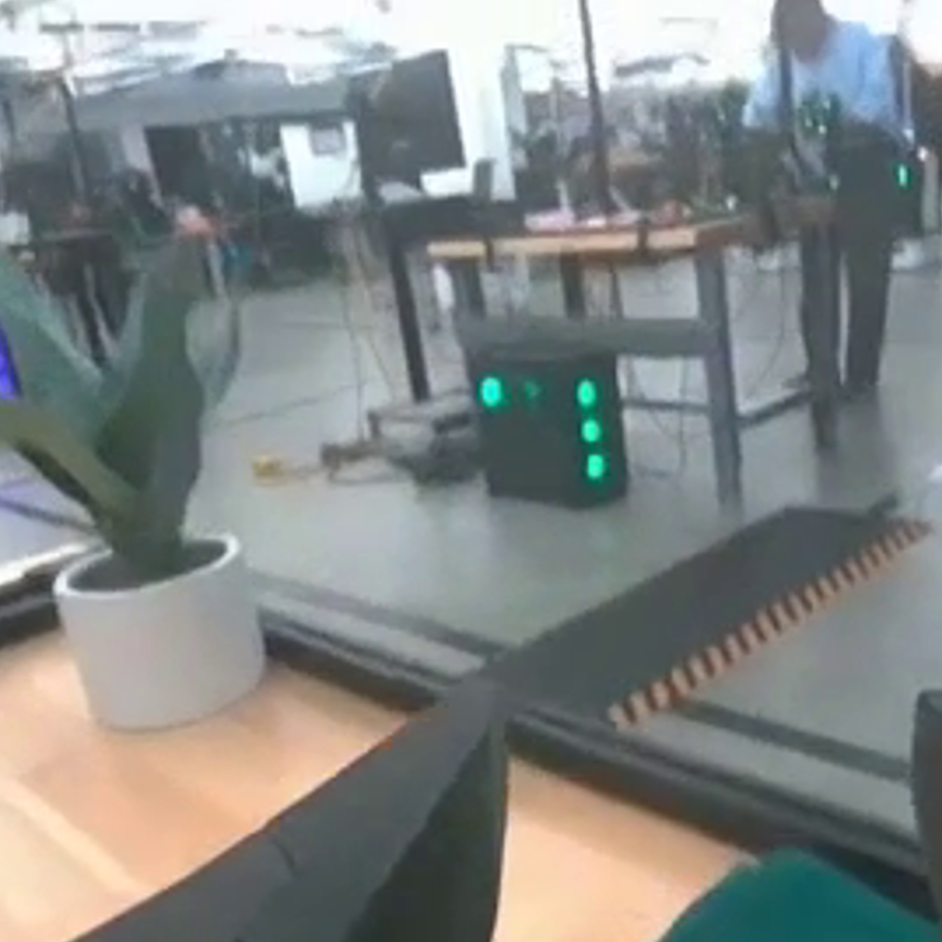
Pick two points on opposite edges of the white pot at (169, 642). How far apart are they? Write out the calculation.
Physical size ~ 9.0 cm
Edge pixels: (76, 651), (258, 615)
Apparent size = sqrt((258 - 76)**2 + (651 - 615)**2) = 186 px
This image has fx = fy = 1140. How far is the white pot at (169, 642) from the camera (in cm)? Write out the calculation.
Distance from the camera = focal length * physical size / apparent size = 1140 * 9.0 / 186 = 55.2 cm
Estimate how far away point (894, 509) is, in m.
3.443
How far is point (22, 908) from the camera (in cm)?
43.7
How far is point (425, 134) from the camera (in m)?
4.288
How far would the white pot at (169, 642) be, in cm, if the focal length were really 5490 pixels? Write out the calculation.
Distance from the camera = focal length * physical size / apparent size = 5490 * 9.0 / 186 = 265.6 cm
